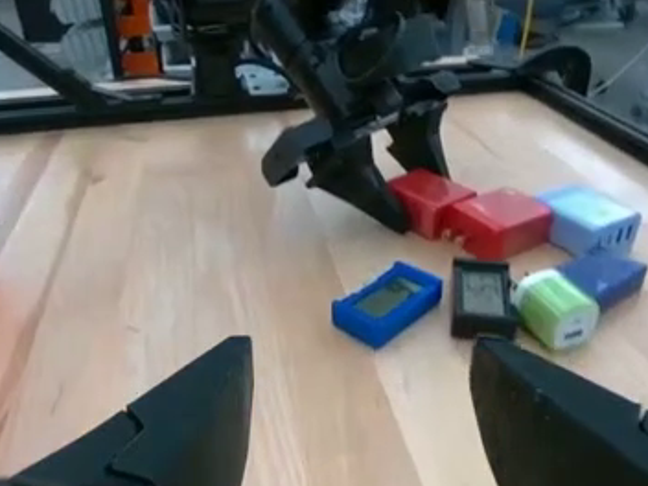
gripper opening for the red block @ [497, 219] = 6.2 centimeters
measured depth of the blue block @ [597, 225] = 37.9 centimeters
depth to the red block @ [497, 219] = 39.0 centimeters
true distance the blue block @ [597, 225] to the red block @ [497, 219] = 6.1 centimeters
